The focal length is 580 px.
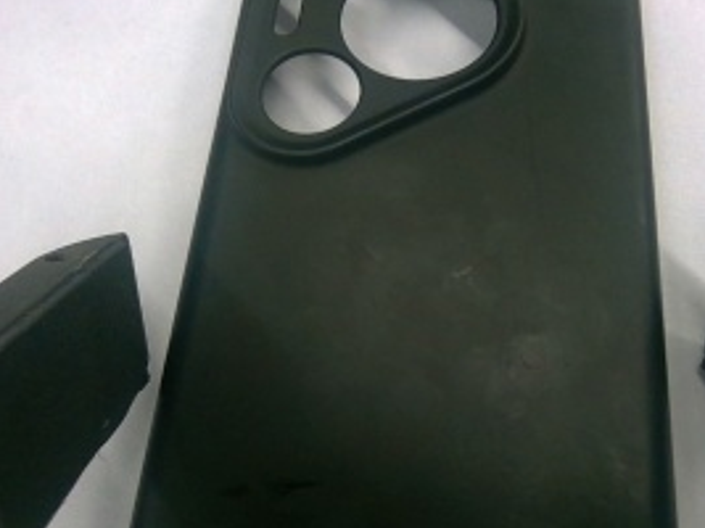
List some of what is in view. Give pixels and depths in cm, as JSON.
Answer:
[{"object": "case", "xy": [421, 318], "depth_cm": 8.7}]

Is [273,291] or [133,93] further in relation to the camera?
[133,93]

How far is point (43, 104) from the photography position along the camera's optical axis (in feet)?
0.402

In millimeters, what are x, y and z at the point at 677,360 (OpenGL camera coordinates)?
(54, -16, -92)

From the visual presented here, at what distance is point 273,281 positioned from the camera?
0.302ft

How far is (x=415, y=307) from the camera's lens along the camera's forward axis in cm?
8.8

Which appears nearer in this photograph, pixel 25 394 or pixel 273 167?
pixel 25 394

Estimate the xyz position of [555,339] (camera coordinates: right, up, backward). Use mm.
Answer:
(30, -11, -84)

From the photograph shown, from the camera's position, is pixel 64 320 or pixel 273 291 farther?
pixel 273 291

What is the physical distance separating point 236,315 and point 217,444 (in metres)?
0.019

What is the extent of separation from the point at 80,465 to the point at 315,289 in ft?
0.129

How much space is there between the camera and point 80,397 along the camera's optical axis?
71 mm

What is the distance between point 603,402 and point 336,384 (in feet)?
0.127

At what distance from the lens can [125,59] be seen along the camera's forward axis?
124 mm

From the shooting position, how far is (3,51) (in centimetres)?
12.9

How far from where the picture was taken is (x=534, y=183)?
0.307 feet

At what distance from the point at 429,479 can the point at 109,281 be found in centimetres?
5.1

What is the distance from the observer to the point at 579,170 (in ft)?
0.308
